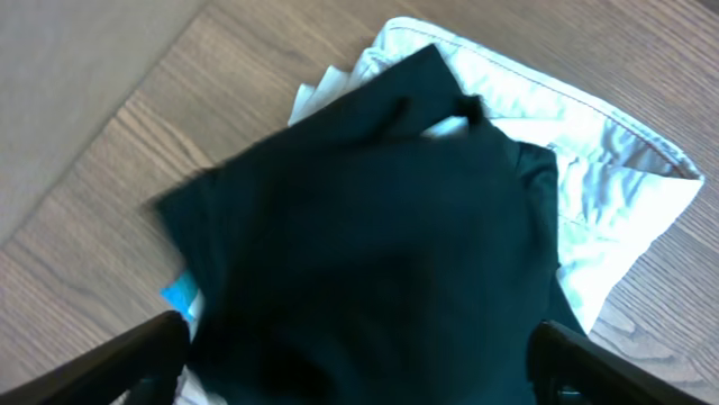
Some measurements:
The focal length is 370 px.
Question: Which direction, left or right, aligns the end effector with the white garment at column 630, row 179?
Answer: Hmm, right.

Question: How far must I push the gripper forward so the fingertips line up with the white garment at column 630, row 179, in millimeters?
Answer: Still 118 mm.

